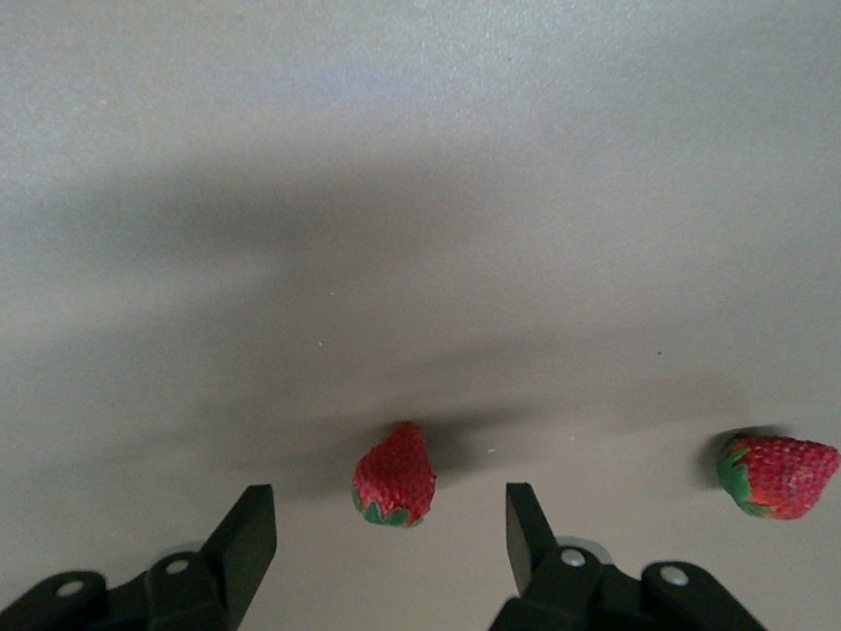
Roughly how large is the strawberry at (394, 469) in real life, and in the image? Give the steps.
Physical span ≈ 3.3 cm
Endpoints: (394, 430), (394, 525)
Span in the image = 525 − 430 = 95 px
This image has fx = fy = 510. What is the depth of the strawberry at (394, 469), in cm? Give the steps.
Distance = focal length × physical span ÷ span in the image = 510 × 3.3 ÷ 95 = 17.7 cm
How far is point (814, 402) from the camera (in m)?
0.20
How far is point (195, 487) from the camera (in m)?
0.21
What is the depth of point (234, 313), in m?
0.18
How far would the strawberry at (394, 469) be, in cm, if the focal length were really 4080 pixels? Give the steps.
Distance = focal length × physical span ÷ span in the image = 4080 × 3.3 ÷ 95 = 141.7 cm
